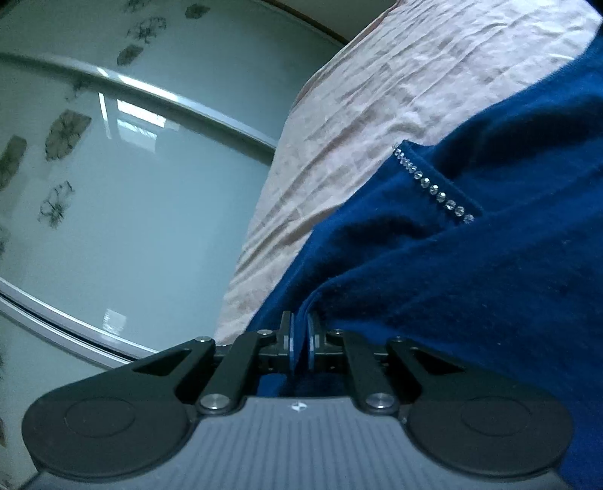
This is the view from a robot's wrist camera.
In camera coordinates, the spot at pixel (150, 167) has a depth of 699 mm.
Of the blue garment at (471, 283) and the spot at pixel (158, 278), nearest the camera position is the blue garment at (471, 283).
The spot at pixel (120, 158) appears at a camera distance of 658 mm.
